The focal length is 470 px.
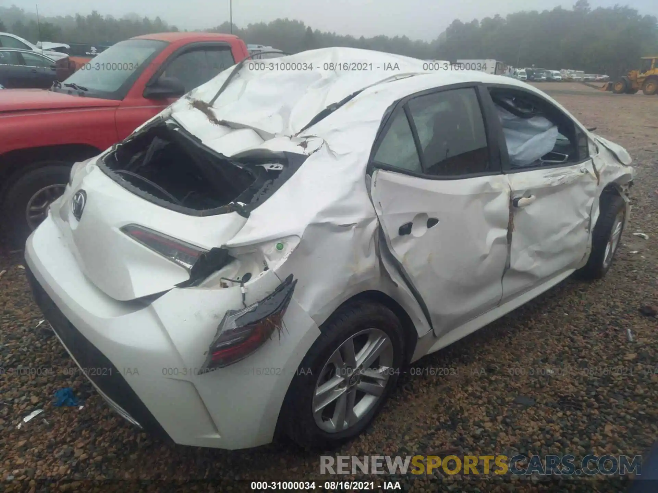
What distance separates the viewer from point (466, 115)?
8.55 ft

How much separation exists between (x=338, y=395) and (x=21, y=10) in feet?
59.3

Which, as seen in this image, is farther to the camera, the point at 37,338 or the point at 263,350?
the point at 37,338

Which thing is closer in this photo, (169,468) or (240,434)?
(240,434)

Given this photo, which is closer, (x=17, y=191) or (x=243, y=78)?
(x=243, y=78)

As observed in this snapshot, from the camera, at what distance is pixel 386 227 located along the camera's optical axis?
6.54 feet

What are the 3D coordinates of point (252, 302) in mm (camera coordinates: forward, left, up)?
(1624, 262, -191)

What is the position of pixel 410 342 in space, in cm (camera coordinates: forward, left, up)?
(235, -40, -48)

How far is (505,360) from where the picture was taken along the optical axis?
294 centimetres

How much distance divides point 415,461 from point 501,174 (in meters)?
1.55

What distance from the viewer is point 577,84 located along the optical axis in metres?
33.8

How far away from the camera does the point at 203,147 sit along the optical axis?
2418mm

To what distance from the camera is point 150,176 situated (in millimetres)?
2820

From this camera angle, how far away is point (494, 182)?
2510 millimetres

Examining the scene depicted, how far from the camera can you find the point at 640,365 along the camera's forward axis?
2926mm

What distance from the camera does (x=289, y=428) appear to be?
1938 mm

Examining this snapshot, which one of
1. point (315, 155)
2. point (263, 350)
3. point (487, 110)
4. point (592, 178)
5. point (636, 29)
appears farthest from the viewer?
point (636, 29)

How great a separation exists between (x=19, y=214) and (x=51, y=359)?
162cm

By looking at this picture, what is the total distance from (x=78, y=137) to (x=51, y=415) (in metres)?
2.33

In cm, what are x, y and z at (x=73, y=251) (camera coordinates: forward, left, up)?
(215, 116, -2)

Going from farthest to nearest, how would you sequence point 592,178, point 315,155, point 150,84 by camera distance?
point 150,84 > point 592,178 > point 315,155

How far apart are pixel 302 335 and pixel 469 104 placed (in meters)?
1.67

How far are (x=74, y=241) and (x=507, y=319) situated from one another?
9.10ft
